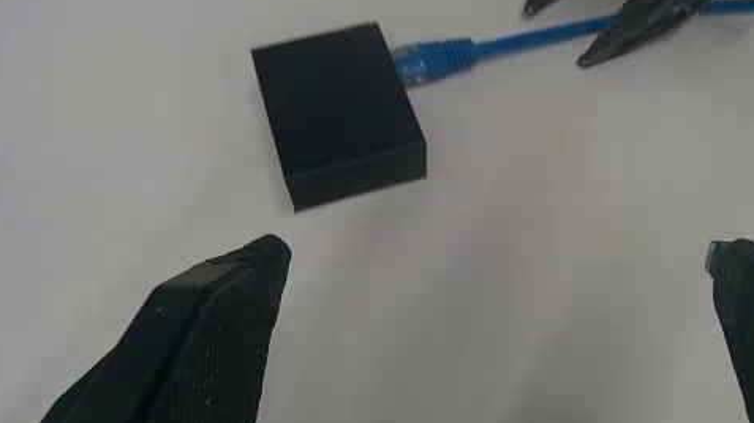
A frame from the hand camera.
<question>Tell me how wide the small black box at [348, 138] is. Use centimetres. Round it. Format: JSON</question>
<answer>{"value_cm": 4}</answer>
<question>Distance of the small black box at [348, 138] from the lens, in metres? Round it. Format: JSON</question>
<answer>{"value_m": 0.19}</answer>
